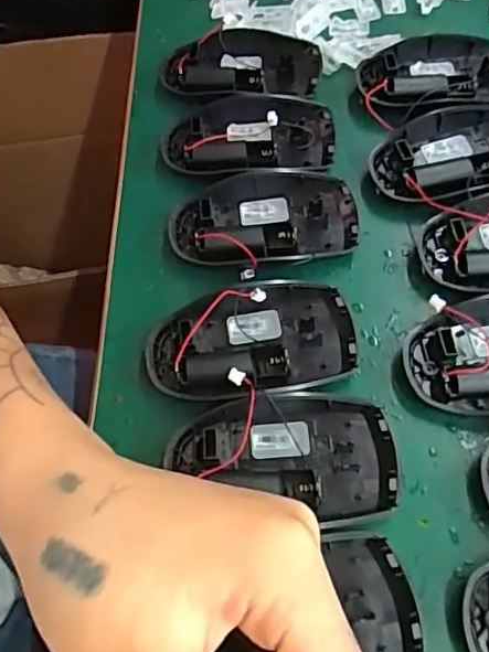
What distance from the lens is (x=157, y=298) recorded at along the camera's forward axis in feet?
1.115

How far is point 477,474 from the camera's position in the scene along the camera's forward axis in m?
0.296

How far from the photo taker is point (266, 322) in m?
0.328

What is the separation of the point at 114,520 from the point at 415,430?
177mm

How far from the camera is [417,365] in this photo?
1.020 ft

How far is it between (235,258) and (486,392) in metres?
0.142

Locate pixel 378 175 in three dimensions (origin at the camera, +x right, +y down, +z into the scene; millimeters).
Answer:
(79, -91, 361)

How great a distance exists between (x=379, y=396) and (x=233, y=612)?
6.47 inches

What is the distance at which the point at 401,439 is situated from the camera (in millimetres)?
302

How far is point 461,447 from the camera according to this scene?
30.2cm

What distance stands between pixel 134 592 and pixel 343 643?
5.4 cm

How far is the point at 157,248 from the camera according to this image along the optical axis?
35.2 cm

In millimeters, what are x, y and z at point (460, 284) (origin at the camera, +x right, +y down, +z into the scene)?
(111, -23, 319)

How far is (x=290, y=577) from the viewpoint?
0.537 ft

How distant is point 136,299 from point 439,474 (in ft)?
0.587

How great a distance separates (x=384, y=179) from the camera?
35.7 cm

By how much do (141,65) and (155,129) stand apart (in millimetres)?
64

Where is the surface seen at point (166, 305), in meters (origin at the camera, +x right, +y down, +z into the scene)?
(-0.043, -0.013, 0.336)
